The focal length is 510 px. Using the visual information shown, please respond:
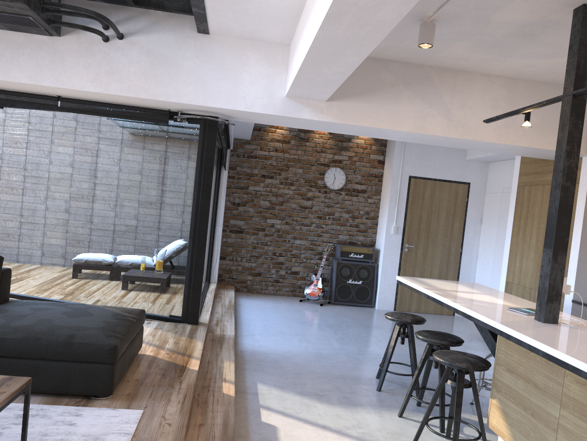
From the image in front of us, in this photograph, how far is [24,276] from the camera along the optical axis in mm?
5377

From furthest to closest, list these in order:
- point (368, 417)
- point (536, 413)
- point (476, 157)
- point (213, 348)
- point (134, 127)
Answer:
point (476, 157) > point (134, 127) > point (213, 348) > point (368, 417) > point (536, 413)

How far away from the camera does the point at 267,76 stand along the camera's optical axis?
176 inches

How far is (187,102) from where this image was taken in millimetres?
4409

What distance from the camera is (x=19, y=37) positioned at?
13.9ft

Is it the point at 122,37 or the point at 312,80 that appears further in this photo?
the point at 122,37

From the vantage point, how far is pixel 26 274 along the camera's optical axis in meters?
5.37

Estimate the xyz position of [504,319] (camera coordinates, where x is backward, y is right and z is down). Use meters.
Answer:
(-3.14, 1.31, 0.56)

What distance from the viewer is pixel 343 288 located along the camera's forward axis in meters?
7.97

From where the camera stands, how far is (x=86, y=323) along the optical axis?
3.26 m

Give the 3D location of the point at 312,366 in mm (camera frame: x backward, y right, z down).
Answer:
(-4743, 179, 1288)

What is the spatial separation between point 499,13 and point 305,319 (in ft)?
14.5

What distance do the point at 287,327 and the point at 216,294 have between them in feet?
4.86

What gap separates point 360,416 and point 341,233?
4780 mm

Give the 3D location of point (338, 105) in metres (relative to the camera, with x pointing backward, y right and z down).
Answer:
(-4.56, 0.40, -1.10)

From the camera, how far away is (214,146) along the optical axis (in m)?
4.95

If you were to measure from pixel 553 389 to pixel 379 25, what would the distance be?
1.99 meters

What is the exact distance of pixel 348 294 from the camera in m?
7.99

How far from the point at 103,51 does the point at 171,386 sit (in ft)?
9.26

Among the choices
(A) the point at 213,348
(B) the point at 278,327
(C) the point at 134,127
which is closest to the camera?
(A) the point at 213,348

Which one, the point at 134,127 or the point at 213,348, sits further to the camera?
the point at 134,127

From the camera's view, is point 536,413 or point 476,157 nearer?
point 536,413

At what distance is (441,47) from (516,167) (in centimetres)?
271
